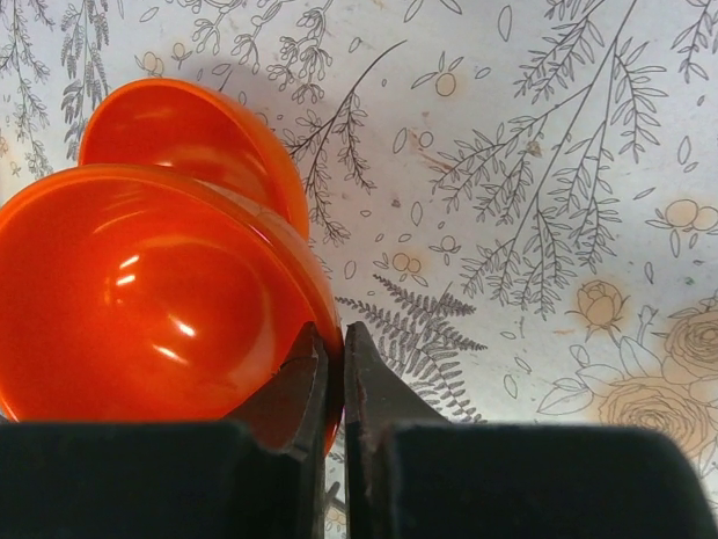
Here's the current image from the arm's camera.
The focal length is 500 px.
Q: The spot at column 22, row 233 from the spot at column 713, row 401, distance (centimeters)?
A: About 24.8 cm
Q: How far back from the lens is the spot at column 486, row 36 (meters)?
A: About 0.185 m
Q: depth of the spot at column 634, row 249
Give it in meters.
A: About 0.191 m
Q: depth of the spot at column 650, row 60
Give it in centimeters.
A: About 16.9 cm
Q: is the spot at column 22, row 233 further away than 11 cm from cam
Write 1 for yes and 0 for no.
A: 1
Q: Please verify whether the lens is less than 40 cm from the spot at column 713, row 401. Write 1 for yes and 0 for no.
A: 1
